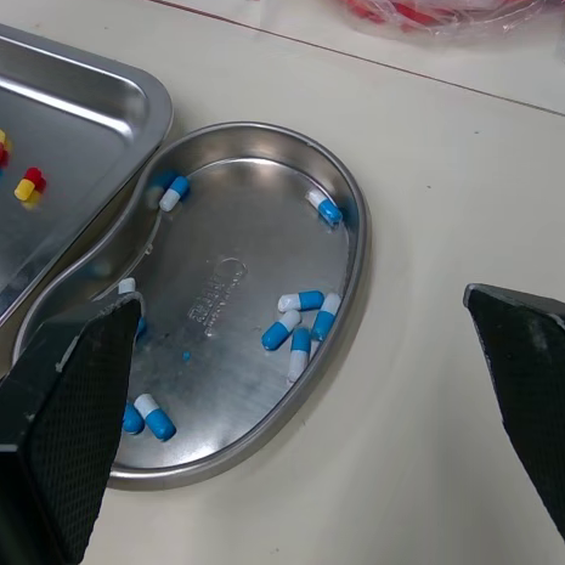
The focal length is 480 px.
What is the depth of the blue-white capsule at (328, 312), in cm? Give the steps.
Physical size ≈ 2.2 cm
Endpoints: (315, 339), (337, 294)
Size in the image = √((337 - 315)² + (339 - 294)²) = 50 px
Distance = focal length × physical size / size in the image = 480 × 2.2 / 50 = 21.1 cm
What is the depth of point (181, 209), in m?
0.236
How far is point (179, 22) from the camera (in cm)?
32.7
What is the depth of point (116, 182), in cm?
22.4
